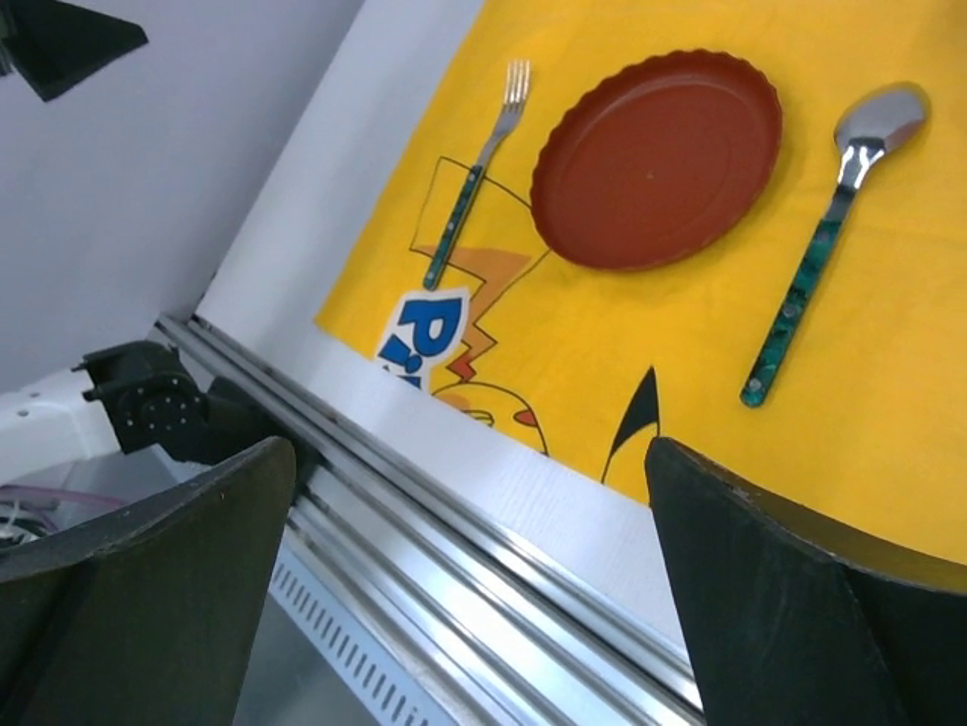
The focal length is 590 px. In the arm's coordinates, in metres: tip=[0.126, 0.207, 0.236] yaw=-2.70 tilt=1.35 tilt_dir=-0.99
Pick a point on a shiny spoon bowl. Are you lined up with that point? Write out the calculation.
Shiny spoon bowl: at (887, 117)
Going straight down, the gripper lands at: (699, 553)
Gap right in the picture ≈ 0.145 m
Gap up in the picture ≈ 0.228 m
Picture right, in the arm's axes = (cos(yaw), sin(yaw)) = (cos(-2.70), sin(-2.70)) = (-0.904, -0.427)
Picture up, in the arm's axes = (-sin(yaw), cos(yaw)) = (0.427, -0.904)
Move = gap right · picture right + gap up · picture up = 0.145 · (-0.904, -0.427) + 0.228 · (0.427, -0.904) = (-0.034, -0.268) m
Target = tip + move = (0.126, 0.207) + (-0.034, -0.268) = (0.092, -0.061) m
Distance to move = √((-0.034)² + (-0.268)²) = 0.270 m
Lined up (within 0.02 m)? 0.270 ≥ 0.02, so no
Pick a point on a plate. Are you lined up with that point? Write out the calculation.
Plate: at (659, 159)
Going straight down, the gripper lands at: (699, 553)
Gap right in the picture ≈ 0.016 m (measured parallel to the ground, though from here the point appears left of the landing spot)
Gap up in the picture ≈ 0.265 m
Picture right, in the arm's axes = (cos(yaw), sin(yaw)) = (cos(-2.70), sin(-2.70)) = (-0.904, -0.427)
Picture up, in the arm's axes = (-sin(yaw), cos(yaw)) = (0.427, -0.904)
Move = gap right · picture right + gap up · picture up = 0.016 · (-0.904, -0.427) + 0.265 · (0.427, -0.904) = (0.099, -0.246) m
Target = tip + move = (0.126, 0.207) + (0.099, -0.246) = (0.225, -0.039) m
Distance to move = √(0.099² + (-0.246)²) = 0.265 m
Lined up (within 0.02 m)? 0.265 ≥ 0.02, so no
